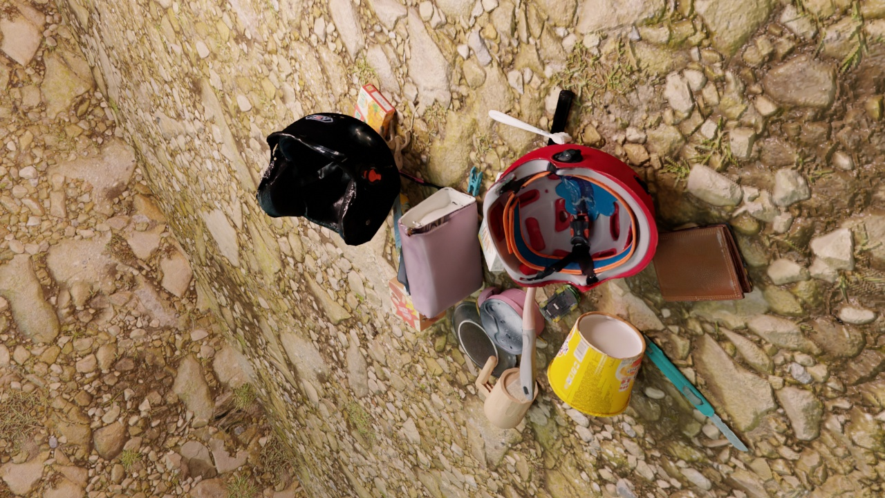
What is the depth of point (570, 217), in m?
0.803
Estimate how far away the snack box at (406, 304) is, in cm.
135.8
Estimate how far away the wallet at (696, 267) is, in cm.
83.9
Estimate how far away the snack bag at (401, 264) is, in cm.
123.0
